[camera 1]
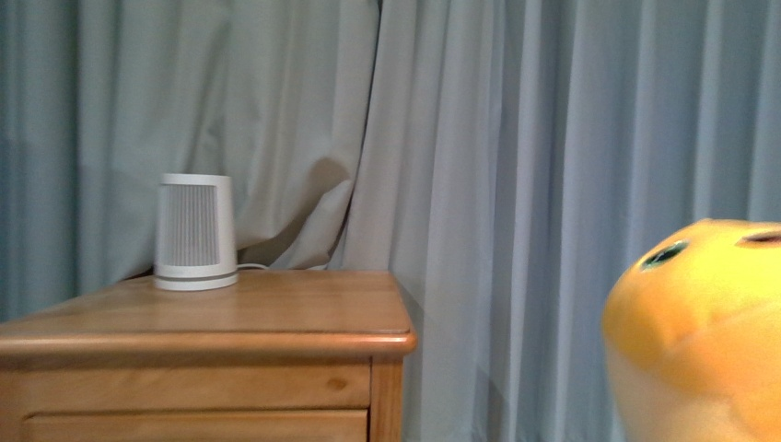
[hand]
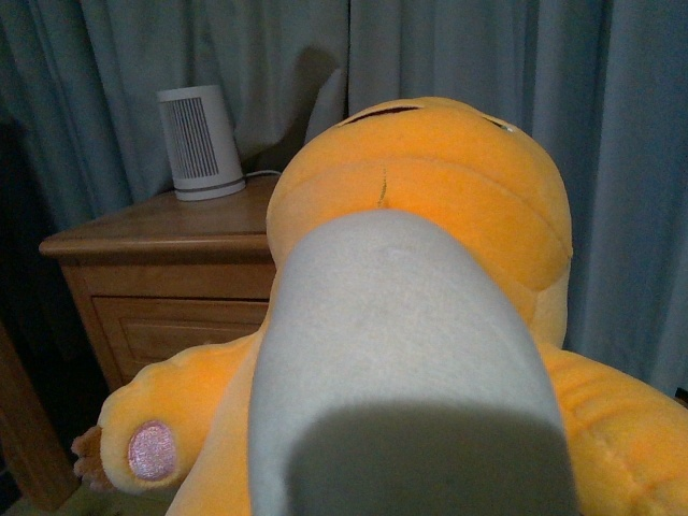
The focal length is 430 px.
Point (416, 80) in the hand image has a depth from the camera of 71.1 centimetres.
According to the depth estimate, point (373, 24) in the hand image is 69.7 centimetres from the camera.
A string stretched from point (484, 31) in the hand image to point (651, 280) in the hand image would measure 47.9 centimetres.
